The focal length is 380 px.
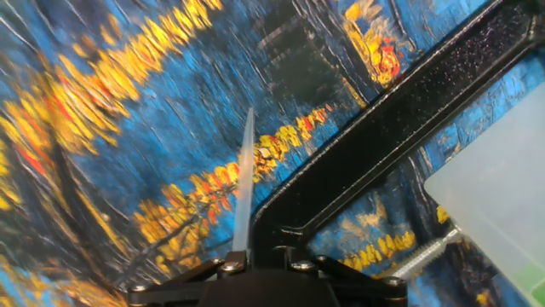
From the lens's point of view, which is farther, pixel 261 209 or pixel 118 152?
pixel 261 209

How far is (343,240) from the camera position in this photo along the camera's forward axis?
12.33 inches

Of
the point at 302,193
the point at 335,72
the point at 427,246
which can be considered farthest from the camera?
the point at 427,246

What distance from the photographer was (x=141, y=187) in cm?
27.6

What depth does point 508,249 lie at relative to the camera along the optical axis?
0.21 meters

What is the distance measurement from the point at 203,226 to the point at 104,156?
87mm

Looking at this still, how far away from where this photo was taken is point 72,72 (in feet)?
0.80

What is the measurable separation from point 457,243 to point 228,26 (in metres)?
0.25

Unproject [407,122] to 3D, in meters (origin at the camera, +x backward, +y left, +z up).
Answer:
(-0.274, -0.094, 0.020)

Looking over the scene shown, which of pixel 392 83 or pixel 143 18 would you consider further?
pixel 392 83

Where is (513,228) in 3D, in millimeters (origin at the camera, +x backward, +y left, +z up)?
(-322, -199, -66)

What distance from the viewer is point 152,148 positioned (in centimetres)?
26.7

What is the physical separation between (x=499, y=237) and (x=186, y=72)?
21.5 centimetres

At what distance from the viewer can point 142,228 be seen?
0.29 m

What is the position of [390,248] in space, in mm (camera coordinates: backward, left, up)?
(-320, -96, -82)

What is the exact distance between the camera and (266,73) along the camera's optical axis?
26.0 cm

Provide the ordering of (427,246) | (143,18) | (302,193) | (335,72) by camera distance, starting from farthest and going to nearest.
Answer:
1. (427,246)
2. (302,193)
3. (335,72)
4. (143,18)

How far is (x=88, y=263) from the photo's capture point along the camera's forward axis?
0.29m

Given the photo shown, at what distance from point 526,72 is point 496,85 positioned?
0.02 m

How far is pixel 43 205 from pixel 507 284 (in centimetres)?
39.0

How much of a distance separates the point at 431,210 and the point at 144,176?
0.22m

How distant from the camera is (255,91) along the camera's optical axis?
10.31 inches
